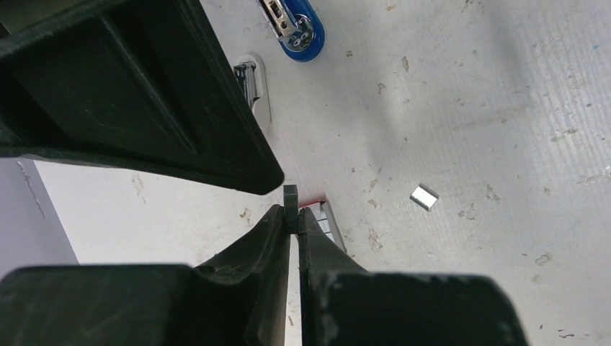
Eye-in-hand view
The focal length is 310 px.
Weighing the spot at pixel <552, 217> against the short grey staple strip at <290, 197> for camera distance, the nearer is the short grey staple strip at <290, 197>.
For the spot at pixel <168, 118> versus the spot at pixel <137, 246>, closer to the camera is the spot at pixel <168, 118>.
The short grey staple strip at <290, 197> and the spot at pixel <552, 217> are 0.201 metres apart.
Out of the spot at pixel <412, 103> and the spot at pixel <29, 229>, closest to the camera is the spot at pixel <412, 103>.
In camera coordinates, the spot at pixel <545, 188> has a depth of 0.214 metres.
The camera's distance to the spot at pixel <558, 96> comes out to 0.199 metres.
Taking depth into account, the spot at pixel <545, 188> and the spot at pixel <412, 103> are 0.109 metres apart.
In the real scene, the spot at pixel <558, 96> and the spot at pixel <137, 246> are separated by 0.468 metres, point to point.
